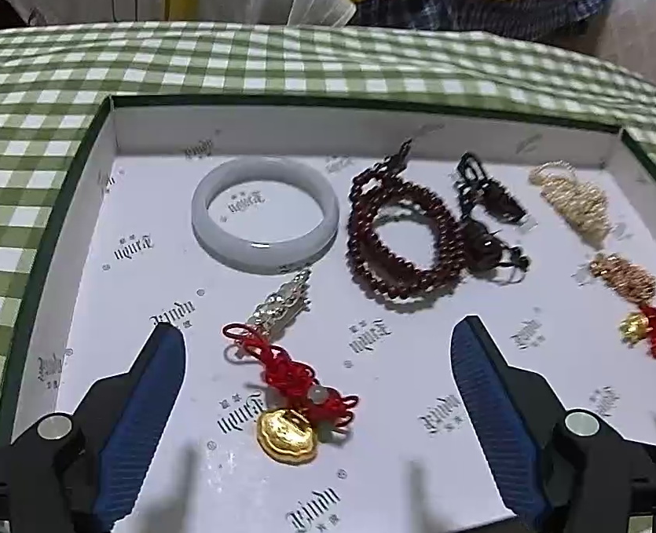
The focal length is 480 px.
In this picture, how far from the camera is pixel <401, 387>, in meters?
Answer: 0.178 meters
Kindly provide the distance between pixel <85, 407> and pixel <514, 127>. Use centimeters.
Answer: 27.1 centimeters
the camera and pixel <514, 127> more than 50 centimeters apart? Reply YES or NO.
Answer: NO
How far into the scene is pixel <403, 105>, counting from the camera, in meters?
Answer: 0.253 meters
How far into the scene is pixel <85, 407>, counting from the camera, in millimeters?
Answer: 83 millimeters
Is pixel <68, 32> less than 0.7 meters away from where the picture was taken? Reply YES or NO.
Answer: YES
